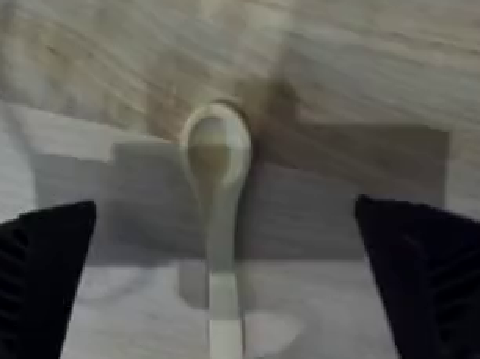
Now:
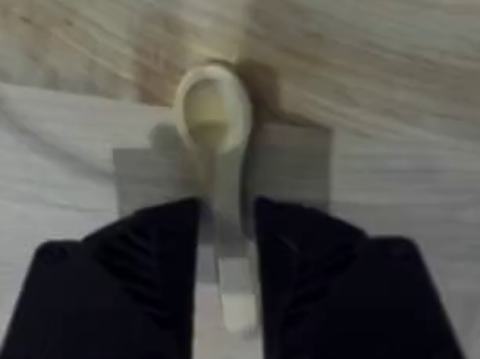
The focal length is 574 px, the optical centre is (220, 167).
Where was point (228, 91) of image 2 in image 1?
[231, 130]
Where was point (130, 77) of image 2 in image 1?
[142, 110]
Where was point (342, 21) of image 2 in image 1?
[341, 73]
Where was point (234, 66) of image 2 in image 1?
[239, 107]
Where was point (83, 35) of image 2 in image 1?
[103, 68]
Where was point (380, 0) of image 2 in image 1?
[377, 58]
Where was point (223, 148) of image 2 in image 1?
[222, 182]
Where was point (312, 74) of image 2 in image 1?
[311, 120]
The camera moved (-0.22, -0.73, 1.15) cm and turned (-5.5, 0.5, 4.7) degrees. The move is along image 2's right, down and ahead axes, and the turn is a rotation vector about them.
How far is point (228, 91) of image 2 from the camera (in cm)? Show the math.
Same point in image 1: (231, 130)
Lens distortion: small
Corrected for the turn = (231, 130) rotated by (5.5, -0.5, -4.7) degrees = (221, 74)
Parallax in y = 74 − 91 = -17 px
Pixels from centre = 74 − 167 = -93 px
Depth = (focal length × move down − pixels from centre × move ahead) ÷ parallax = (574 × (-0.73) − (-93) × 1.15) ÷ (-17) = (-419.02 − (-106.95)) ÷ (-17) = -312.07 ÷ (-17) = 18.4 cm
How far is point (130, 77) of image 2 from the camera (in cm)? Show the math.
Same point in image 1: (142, 110)
Lens distortion: small
Corrected for the turn = (142, 110) rotated by (5.5, -0.5, -4.7) degrees = (129, 61)
Parallax in y = 61 − 77 = -16 px
Pixels from centre = 61 − 167 = -106 px
Depth = (focal length × move down − pixels from centre × move ahead) ÷ parallax = (574 × (-0.73) − (-106) × 1.15) ÷ (-16) = (-419.02 − (-121.9)) ÷ (-16) = -297.12 ÷ (-16) = 18.6 cm
